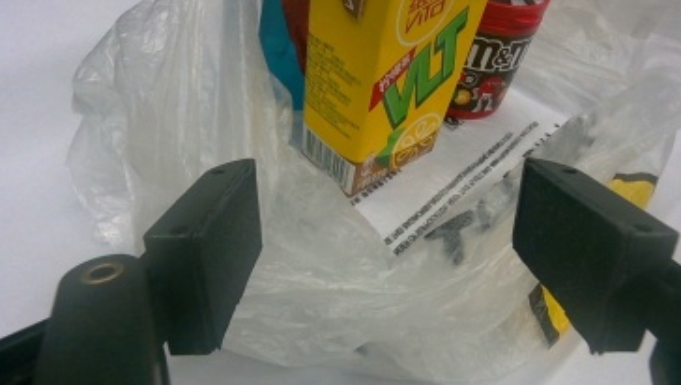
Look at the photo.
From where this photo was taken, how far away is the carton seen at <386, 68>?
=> approximately 6.0 inches
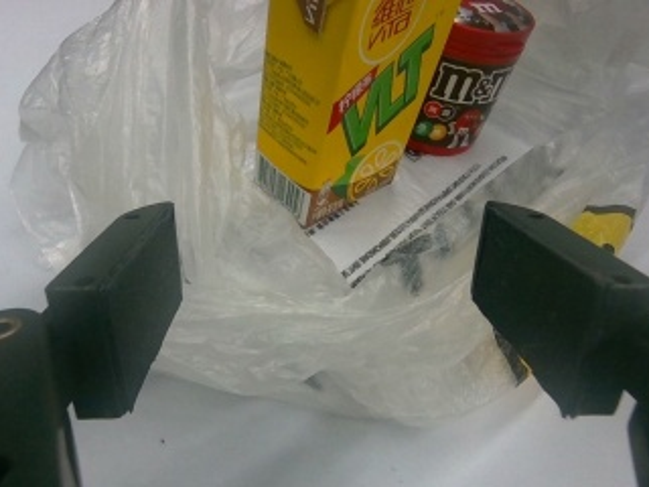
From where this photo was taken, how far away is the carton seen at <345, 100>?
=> approximately 6.4 inches
